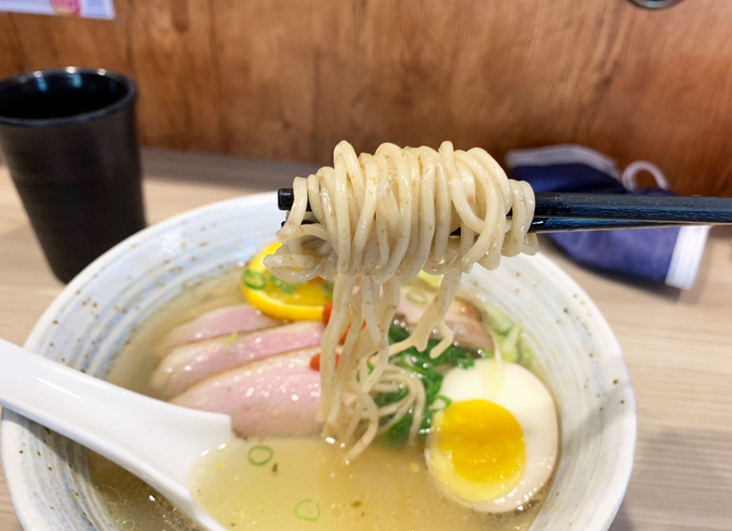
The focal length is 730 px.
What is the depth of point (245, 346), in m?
0.258
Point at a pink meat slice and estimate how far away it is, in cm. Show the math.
Pixel: (229, 354)
Endpoints: (151, 378), (323, 326)
Apparent span = √((323 − 151)² + (378 − 326)²) = 180 px
True span ≈ 6.3 cm
Distance = focal length × true span / apparent span = 730 × 6.3 / 180 = 25.6 cm
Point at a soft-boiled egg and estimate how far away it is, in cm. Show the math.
Pixel: (492, 437)
Endpoints: (484, 510), (503, 363)
Apparent span = √((503 − 484)² + (510 − 363)²) = 148 px
True span ≈ 4.7 cm
Distance = focal length × true span / apparent span = 730 × 4.7 / 148 = 23.2 cm
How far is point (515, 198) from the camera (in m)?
0.184
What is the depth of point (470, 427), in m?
0.231
